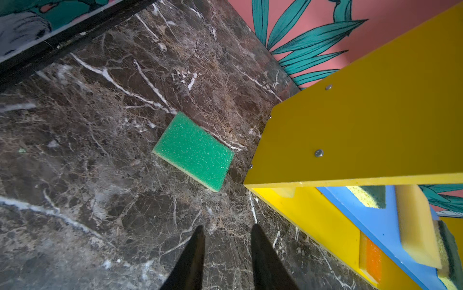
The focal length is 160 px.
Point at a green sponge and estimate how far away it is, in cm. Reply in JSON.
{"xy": [187, 147], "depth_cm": 24.2}
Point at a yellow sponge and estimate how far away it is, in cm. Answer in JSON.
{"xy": [418, 241], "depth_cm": 24.8}
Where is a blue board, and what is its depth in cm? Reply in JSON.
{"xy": [377, 221], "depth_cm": 23.6}
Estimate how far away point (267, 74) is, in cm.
42.2
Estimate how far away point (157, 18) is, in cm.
29.1
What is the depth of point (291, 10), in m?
0.395
